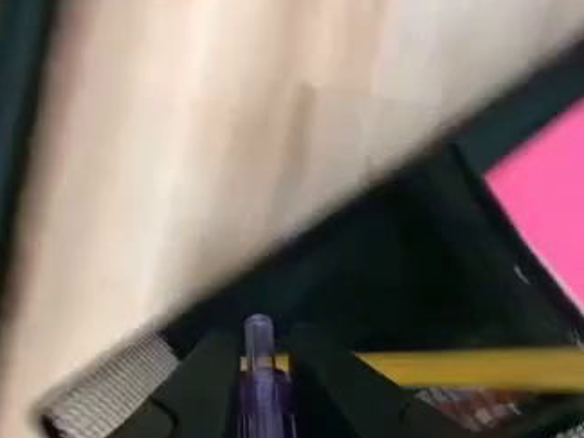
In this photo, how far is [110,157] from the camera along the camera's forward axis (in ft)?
0.687

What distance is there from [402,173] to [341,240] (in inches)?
1.13

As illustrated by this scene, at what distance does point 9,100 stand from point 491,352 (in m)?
0.185

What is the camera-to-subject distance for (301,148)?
0.205 m

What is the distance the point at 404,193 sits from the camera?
0.194 meters

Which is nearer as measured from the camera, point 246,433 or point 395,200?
point 246,433

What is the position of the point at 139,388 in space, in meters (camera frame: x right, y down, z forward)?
(-0.056, 0.063, 0.207)

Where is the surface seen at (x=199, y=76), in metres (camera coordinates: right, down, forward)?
(-0.033, -0.050, 0.207)

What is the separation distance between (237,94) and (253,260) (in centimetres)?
5.8

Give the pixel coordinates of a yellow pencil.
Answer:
(538, 366)

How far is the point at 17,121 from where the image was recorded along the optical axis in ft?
0.668

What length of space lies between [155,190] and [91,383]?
3.04 inches

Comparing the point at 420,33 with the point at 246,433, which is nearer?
the point at 246,433

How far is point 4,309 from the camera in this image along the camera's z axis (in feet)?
0.696

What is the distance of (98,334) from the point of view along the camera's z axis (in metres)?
0.210

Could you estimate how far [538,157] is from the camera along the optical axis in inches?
7.50

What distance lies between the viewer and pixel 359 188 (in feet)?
0.668

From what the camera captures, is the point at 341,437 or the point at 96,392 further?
the point at 96,392

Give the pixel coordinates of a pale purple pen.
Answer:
(258,397)
